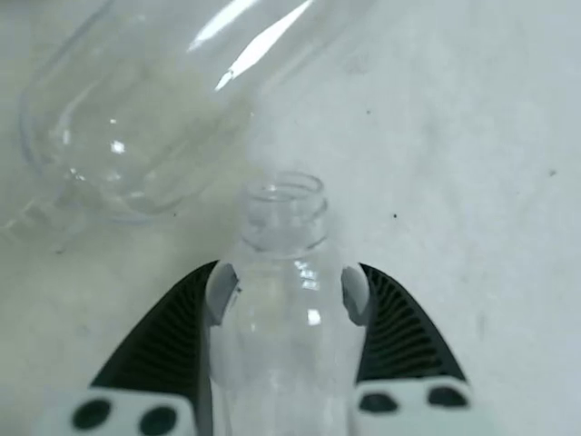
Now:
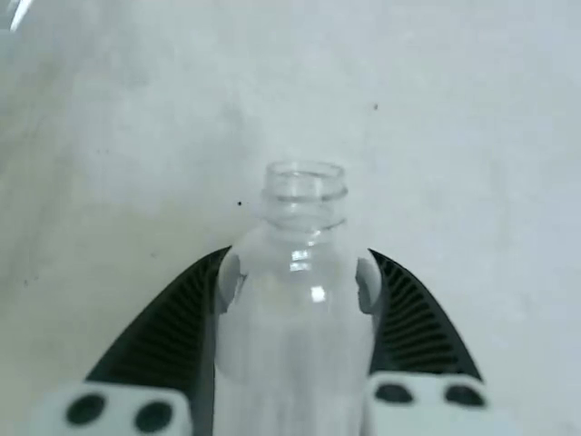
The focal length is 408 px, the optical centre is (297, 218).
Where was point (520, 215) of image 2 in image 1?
out of view
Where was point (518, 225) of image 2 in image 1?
out of view
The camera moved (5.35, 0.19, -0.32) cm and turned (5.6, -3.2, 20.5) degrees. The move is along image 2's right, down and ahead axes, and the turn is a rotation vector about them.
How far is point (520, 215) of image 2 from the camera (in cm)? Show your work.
Match in image 1: out of view, so can't triangulate
Estimated depth ≈ 14.3 cm
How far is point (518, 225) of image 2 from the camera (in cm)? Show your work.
Match in image 1: out of view, so can't triangulate
Estimated depth ≈ 14.3 cm
